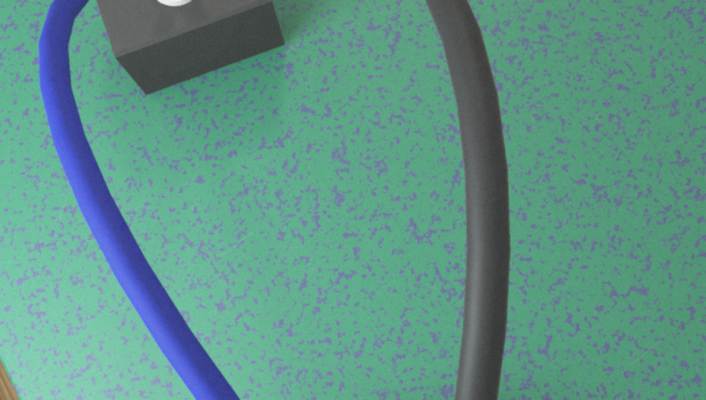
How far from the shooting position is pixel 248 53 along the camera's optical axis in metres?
0.511

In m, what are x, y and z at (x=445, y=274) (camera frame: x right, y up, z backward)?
(0.052, -0.042, -0.488)

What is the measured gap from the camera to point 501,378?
0.475 m

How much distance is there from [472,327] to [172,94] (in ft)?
1.153

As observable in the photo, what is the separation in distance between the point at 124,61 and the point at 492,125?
0.303m

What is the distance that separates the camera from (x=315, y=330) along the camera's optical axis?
0.484 meters

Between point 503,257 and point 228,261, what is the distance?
0.310 m

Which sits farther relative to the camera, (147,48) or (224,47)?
(224,47)

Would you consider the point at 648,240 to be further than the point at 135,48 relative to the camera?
Yes

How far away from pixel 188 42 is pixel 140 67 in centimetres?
3.1

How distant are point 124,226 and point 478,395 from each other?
10.8 cm

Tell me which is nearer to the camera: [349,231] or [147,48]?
[147,48]

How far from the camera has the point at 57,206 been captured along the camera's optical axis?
50.4cm

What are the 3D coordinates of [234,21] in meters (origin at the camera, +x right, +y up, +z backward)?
(-0.063, 0.095, -0.464)

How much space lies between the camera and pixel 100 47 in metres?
0.523

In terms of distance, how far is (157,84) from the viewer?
50.6cm

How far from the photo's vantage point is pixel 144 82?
0.497m

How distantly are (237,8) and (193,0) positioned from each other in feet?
0.078

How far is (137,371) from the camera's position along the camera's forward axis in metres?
0.483

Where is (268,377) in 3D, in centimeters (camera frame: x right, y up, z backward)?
(-4.6, -9.8, -48.0)

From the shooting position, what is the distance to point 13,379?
0.485m
